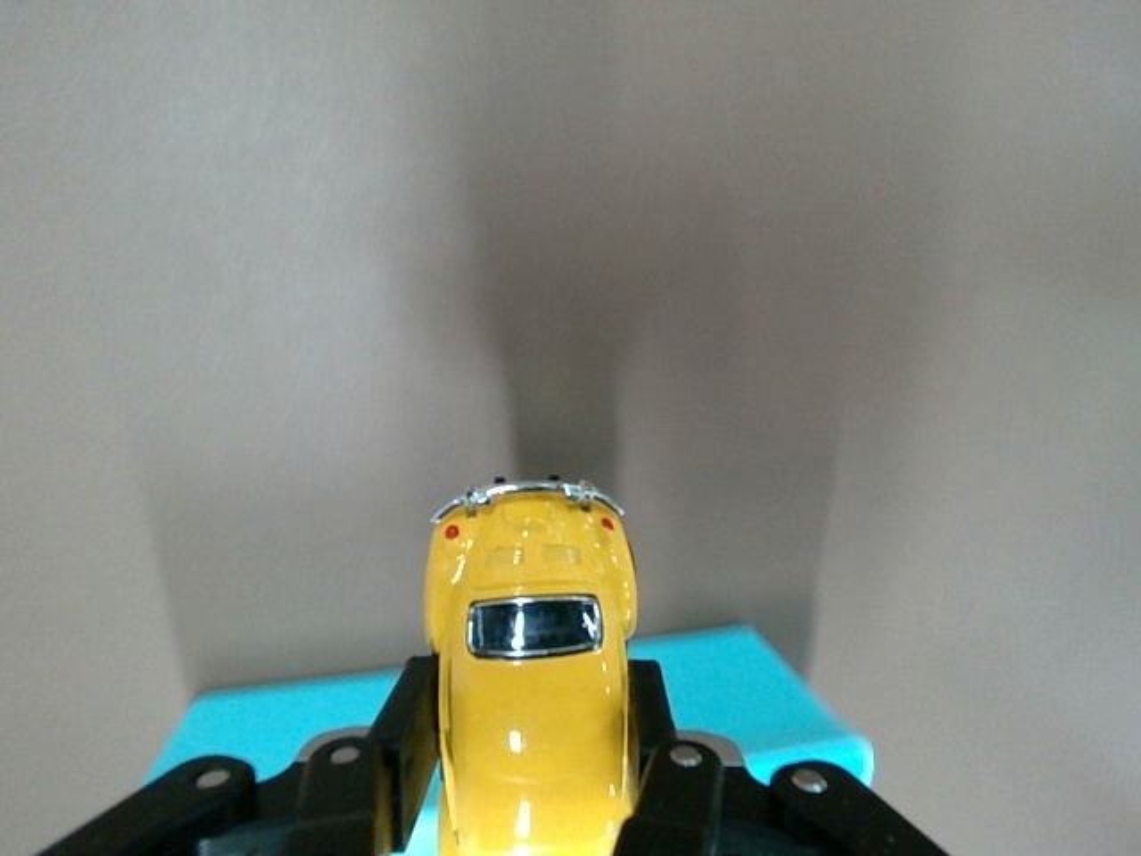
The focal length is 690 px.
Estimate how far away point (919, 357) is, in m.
0.350
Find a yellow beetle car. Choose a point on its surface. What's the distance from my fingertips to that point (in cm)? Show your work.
Where the fingertips would meet: at (532, 697), depth ≈ 16.4 cm
Yellow beetle car: at (528, 592), depth ≈ 13.6 cm
Forward = object depth − fingertip depth = 13.6 − 16.4 = -2.8 cm
Right of the fingertips ≈ 0.1 cm
Down from the fingertips ≈ -3.1 cm
Distance = √(forward² + right² + down²) = √((-2.8)² + 0.1² + (-3.1)²) = 4.2 cm
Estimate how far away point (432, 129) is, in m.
0.271
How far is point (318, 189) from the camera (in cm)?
27.0
